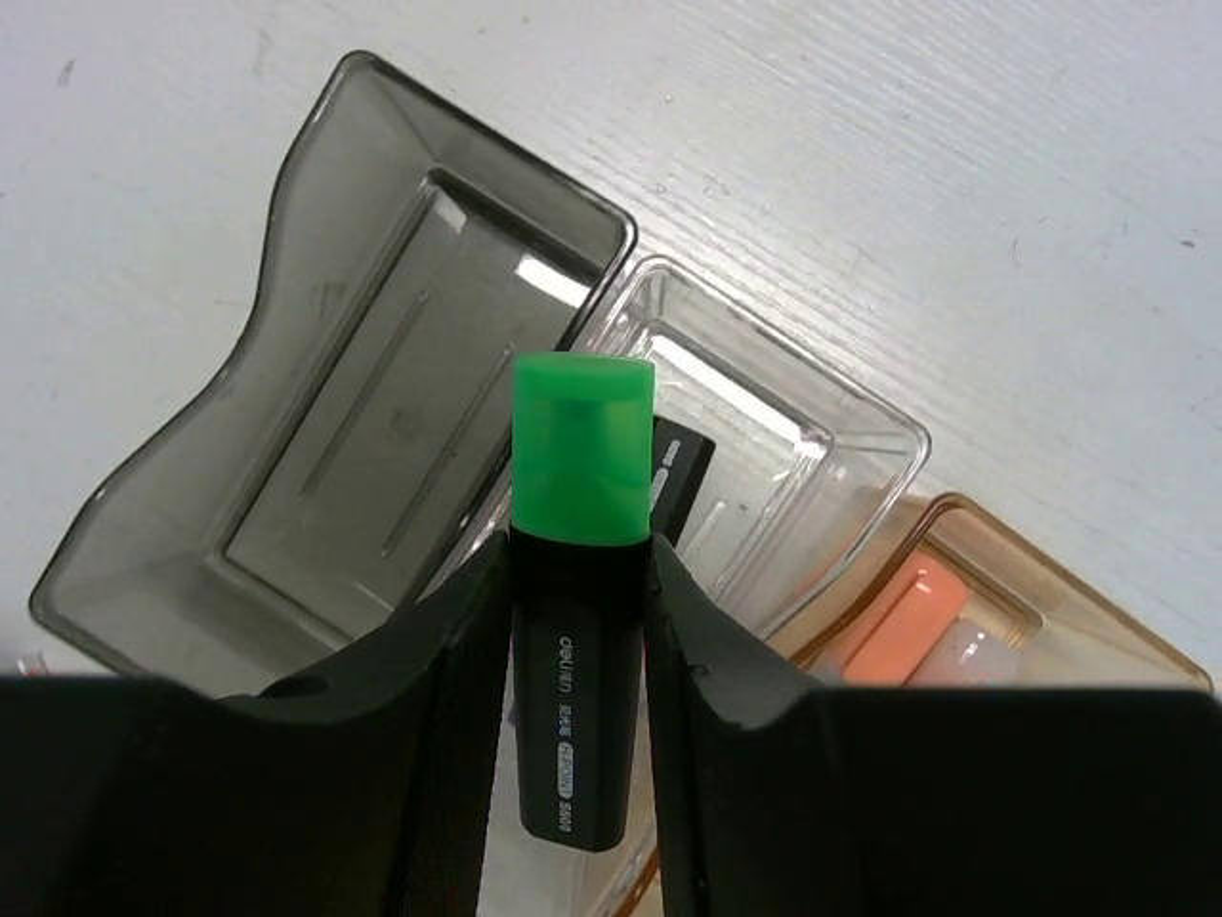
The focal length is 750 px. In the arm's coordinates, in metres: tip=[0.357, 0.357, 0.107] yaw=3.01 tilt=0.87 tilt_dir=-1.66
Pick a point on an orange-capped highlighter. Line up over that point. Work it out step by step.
Orange-capped highlighter: pixel (923, 600)
Going straight down, the gripper lands at: (579, 553)
Gap right in the picture: about 0.094 m
Gap up in the picture: about -0.024 m
Picture right, in the arm's axes = (cos(yaw), sin(yaw)) = (cos(3.01), sin(3.01)) = (-0.991, 0.131)
Picture up, in the arm's axes = (-sin(yaw), cos(yaw)) = (-0.131, -0.991)
Move = gap right * picture right + gap up * picture up = 0.094 * (-0.991, 0.131) + (-0.024) * (-0.131, -0.991) = (-0.090, 0.036) m
Target = tip + move = (0.357, 0.357) + (-0.090, 0.036) = (0.267, 0.393) m
Distance to move = sqrt((-0.090)^2 + 0.036^2) = 0.097 m
Already lined up (within 0.02 m)? 0.097 >= 0.02, so no
